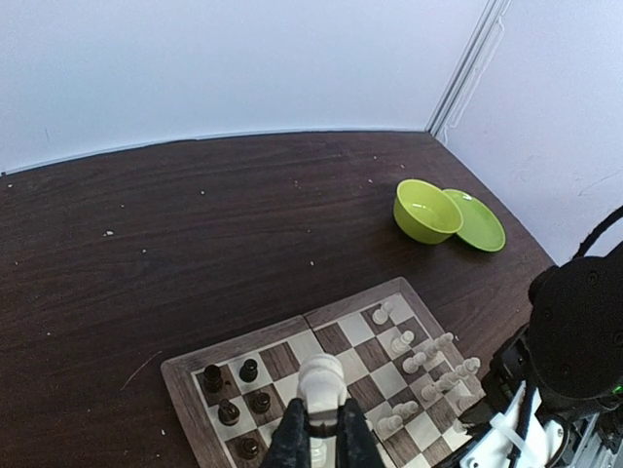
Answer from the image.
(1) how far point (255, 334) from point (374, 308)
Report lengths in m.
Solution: Around 0.131 m.
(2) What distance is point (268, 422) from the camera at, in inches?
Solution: Around 9.4 in.
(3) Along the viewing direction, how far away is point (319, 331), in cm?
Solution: Around 31.0 cm.
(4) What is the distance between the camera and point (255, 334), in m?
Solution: Around 0.289 m.
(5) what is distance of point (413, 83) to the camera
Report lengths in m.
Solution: Around 0.687 m.
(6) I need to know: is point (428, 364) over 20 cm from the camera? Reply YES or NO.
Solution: YES.
